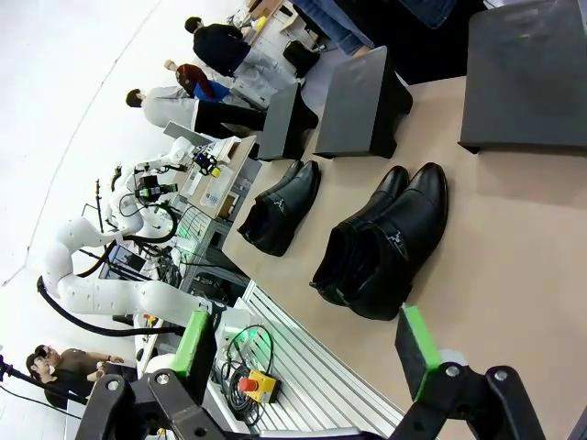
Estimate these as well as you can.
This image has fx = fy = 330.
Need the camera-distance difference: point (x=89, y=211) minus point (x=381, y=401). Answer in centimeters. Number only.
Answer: 263.7
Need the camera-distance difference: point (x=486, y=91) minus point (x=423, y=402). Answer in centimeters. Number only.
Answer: 32.1
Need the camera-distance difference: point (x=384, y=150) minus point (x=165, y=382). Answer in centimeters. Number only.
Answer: 55.8
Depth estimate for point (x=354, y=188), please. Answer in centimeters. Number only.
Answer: 71.4
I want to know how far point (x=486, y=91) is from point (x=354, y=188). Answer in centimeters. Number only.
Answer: 36.4
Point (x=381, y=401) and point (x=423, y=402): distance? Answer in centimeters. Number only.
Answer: 58.1
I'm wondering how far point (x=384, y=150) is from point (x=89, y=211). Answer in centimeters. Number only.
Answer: 354.6
